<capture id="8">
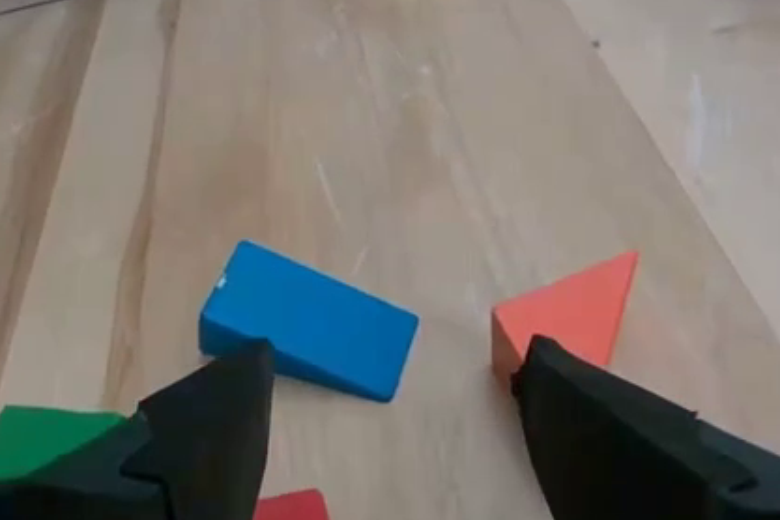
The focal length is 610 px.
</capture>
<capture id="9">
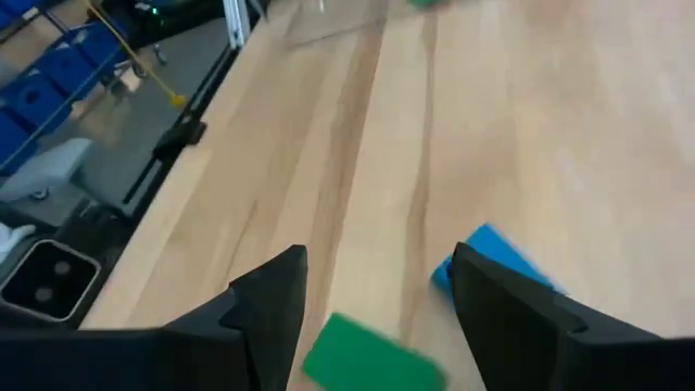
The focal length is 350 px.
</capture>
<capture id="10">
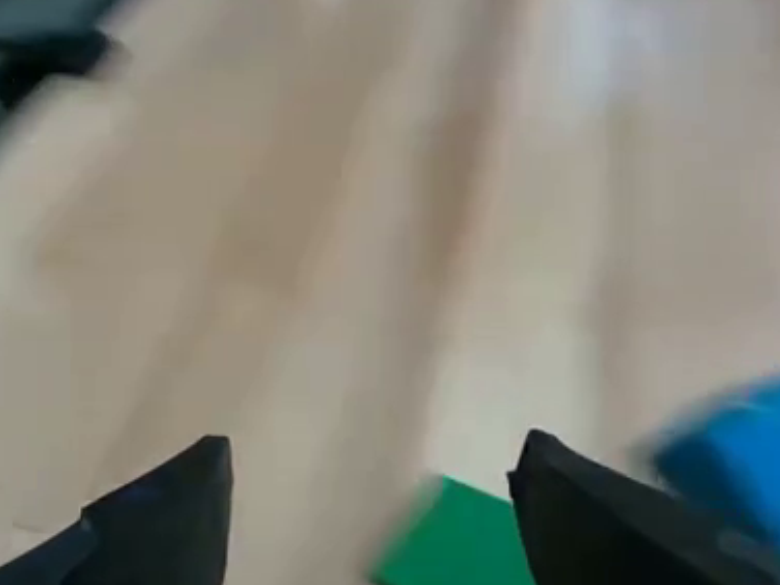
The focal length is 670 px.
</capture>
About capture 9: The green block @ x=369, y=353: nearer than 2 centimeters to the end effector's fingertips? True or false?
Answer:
false
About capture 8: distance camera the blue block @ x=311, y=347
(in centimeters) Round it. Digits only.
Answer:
17
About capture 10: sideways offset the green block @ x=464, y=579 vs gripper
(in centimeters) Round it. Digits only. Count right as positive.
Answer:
+2
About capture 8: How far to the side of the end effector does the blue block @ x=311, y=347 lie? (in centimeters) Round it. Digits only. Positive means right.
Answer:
-2
